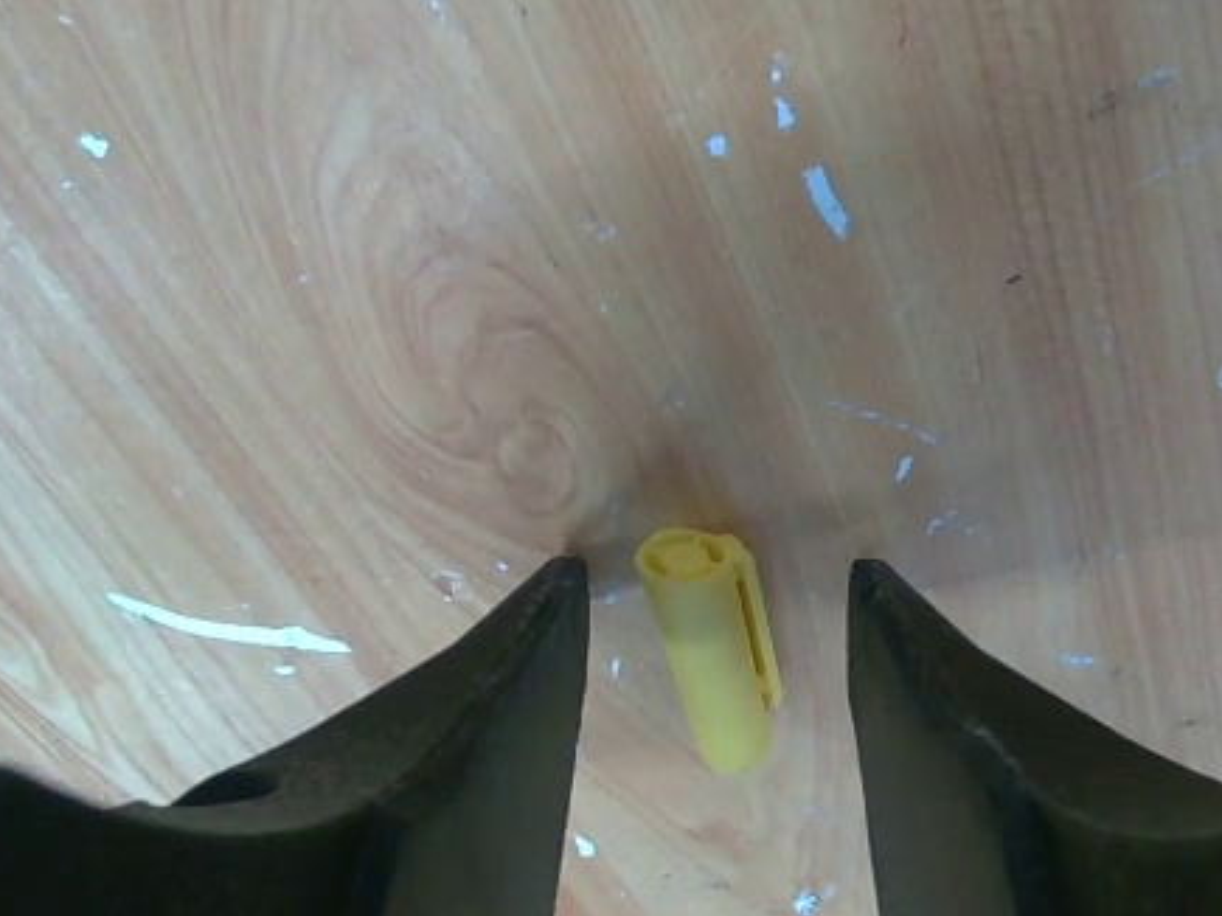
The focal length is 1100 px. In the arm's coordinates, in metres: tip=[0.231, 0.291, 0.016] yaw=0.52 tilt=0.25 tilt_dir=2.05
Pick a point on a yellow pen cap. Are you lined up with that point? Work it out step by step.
Yellow pen cap: pixel (698, 574)
Going straight down, the gripper lands at: (678, 583)
Gap right in the picture ≈ 0.003 m
Gap up in the picture ≈ 0.005 m
Picture right, in the arm's axes = (cos(yaw), sin(yaw)) = (cos(0.52), sin(0.52)) = (0.868, 0.497)
Picture up, in the arm's axes = (-sin(yaw), cos(yaw)) = (-0.497, 0.868)
Move = gap right × picture right + gap up × picture up = 0.003 × (0.868, 0.497) + 0.005 × (-0.497, 0.868) = (0.000, 0.006) m
New position = tip + move = (0.231, 0.291) + (0.000, 0.006) = (0.231, 0.297) m
Distance to move = √(0.000² + 0.006²) = 0.006 m
Lined up (within 0.02 m)? 0.006 < 0.02, so yes
